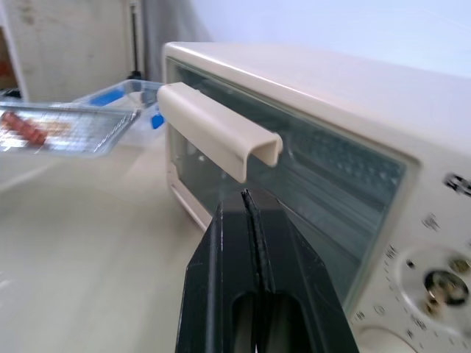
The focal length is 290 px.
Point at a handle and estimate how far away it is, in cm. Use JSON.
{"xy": [224, 135], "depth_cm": 17.4}
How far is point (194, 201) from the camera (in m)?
0.329
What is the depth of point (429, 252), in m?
0.133
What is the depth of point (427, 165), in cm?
12.3
